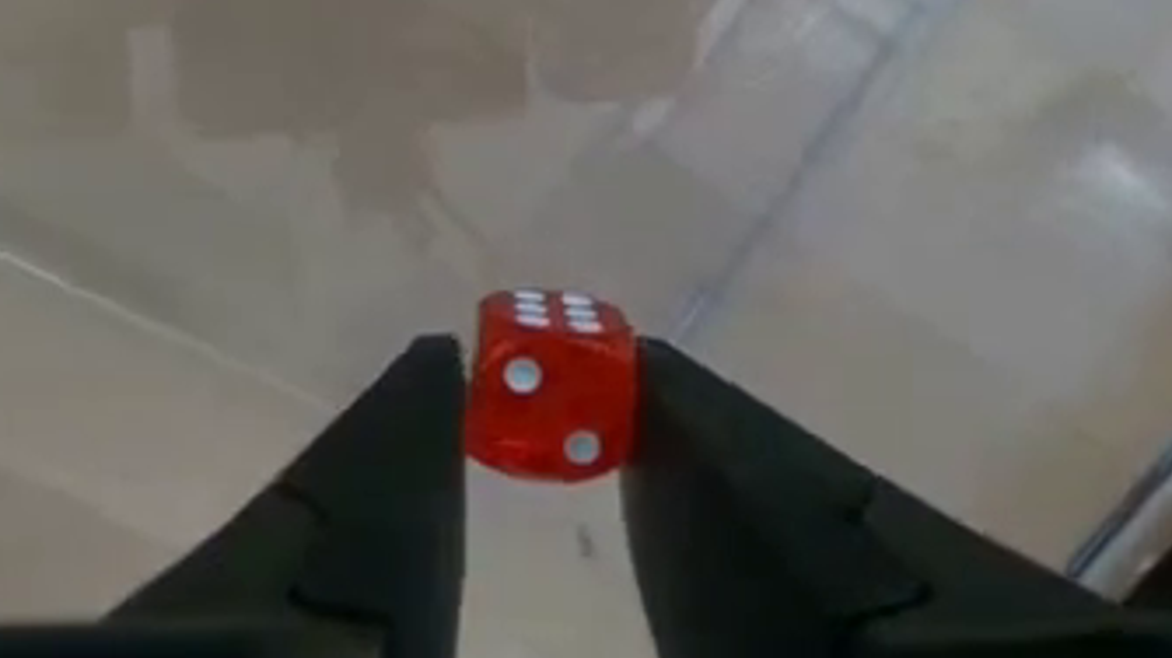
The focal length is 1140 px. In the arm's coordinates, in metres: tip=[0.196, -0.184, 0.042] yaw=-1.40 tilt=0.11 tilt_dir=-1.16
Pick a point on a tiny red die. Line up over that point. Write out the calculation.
Tiny red die: at (554, 383)
Spot straight below the gripper: (551, 394)
Error right in the picture ≈ -0.002 m
Error up in the picture ≈ 0.006 m
Picture right, in the arm's axes = (cos(yaw), sin(yaw)) = (cos(-1.40), sin(-1.40)) = (0.170, -0.985)
Picture up, in the arm's axes = (-sin(yaw), cos(yaw)) = (0.985, 0.170)
Move = error right * picture right + error up * picture up = -0.002 * (0.170, -0.985) + 0.006 * (0.985, 0.170) = (0.006, 0.003) m
Target = tip + move = (0.196, -0.184) + (0.006, 0.003) = (0.202, -0.181) m
Distance to move = sqrt(0.006^2 + 0.003^2) = 0.007 m
Lined up already (within 0.02 m)? 0.007 < 0.02, so yes
